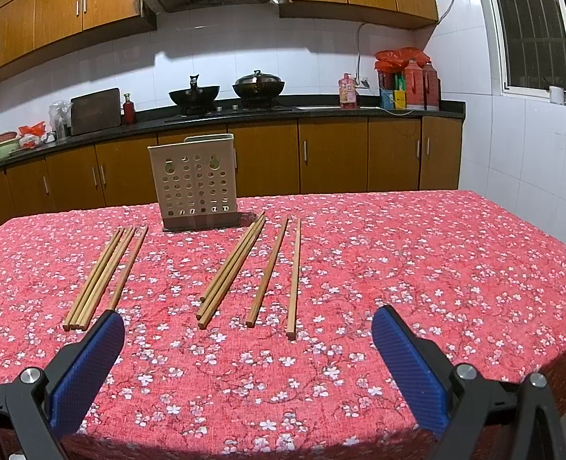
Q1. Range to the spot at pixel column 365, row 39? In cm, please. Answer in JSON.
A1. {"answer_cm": 189.0}

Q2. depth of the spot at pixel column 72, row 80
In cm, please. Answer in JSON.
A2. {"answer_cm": 163.2}

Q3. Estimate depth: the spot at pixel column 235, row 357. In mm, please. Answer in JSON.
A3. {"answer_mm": 233}

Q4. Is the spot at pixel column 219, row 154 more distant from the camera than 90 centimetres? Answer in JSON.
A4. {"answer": false}

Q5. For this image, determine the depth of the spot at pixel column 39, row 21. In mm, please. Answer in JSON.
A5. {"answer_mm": 1102}

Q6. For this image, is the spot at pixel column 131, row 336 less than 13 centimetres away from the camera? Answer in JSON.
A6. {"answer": false}

